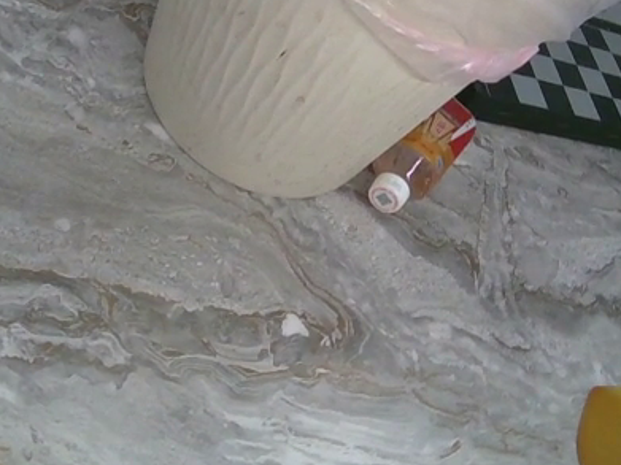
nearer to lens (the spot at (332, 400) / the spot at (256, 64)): The spot at (256, 64).
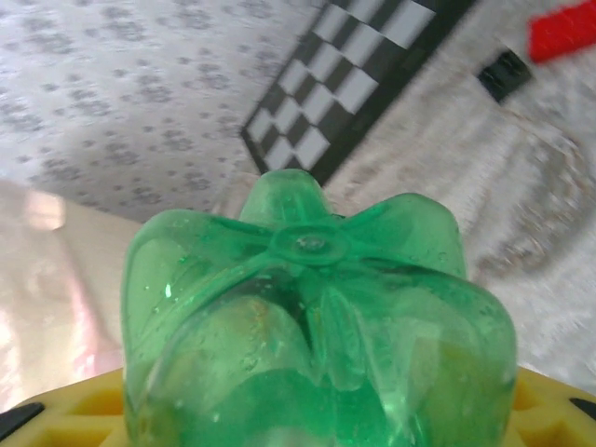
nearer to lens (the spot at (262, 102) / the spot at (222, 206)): The spot at (262, 102).
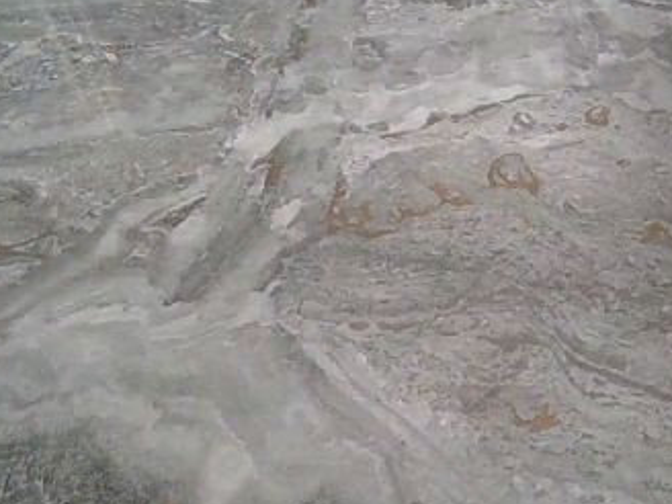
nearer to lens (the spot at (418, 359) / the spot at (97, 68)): The spot at (418, 359).
